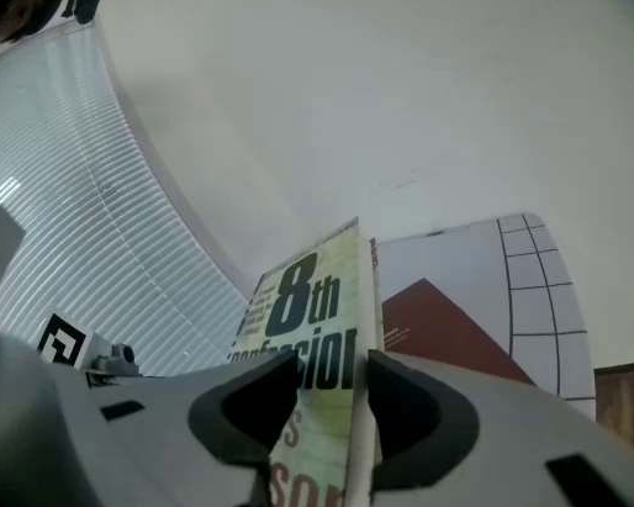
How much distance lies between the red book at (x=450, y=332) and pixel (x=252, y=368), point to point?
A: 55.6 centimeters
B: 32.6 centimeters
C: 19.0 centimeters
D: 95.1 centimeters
C: 19.0 centimeters
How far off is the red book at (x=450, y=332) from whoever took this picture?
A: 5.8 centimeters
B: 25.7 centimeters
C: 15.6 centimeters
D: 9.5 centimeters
C: 15.6 centimeters
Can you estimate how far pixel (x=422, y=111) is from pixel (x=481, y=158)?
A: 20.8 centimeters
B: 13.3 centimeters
B: 13.3 centimeters
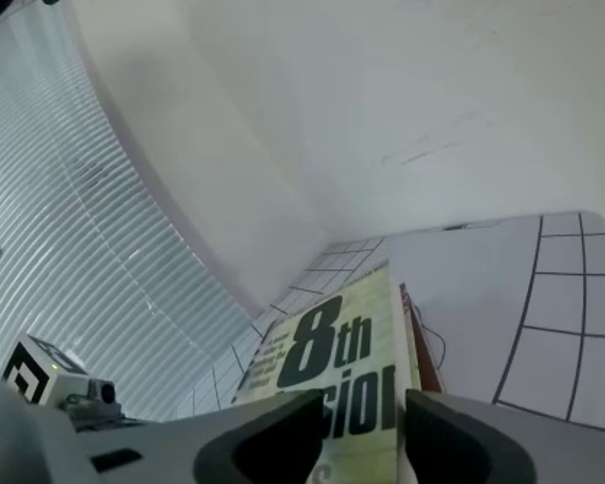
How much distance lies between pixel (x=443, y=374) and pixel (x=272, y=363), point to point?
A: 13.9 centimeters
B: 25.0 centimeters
A: 13.9 centimeters
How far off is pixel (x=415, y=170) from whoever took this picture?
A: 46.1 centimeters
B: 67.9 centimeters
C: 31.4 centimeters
C: 31.4 centimeters
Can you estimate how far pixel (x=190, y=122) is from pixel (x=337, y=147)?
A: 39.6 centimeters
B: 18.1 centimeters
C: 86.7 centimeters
A: 39.6 centimeters
